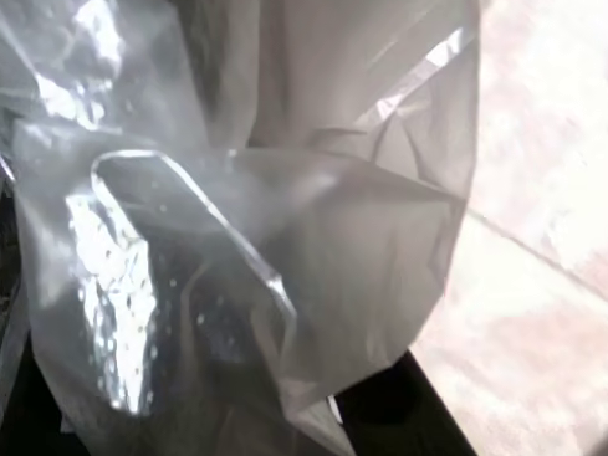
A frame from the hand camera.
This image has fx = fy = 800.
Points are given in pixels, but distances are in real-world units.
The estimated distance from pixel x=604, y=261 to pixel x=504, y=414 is 5 inches.
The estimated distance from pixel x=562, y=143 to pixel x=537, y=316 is 4 inches.
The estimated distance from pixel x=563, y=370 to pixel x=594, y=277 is 3 inches.
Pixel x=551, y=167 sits 15 inches from the camera.
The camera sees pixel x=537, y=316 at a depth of 17 inches.
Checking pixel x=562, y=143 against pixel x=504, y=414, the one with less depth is pixel x=562, y=143.
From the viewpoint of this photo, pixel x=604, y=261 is 16 inches away.
